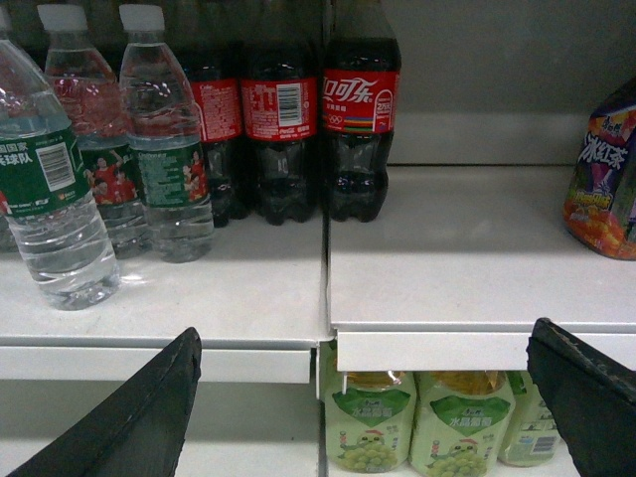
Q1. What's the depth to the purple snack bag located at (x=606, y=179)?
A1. Maybe 37.2 cm.

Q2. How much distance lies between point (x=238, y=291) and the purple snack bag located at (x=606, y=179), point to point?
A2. Best guess: 35.9 cm.

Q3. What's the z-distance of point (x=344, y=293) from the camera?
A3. Around 34.2 cm.

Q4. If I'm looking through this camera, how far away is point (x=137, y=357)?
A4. Its depth is about 30.6 cm.

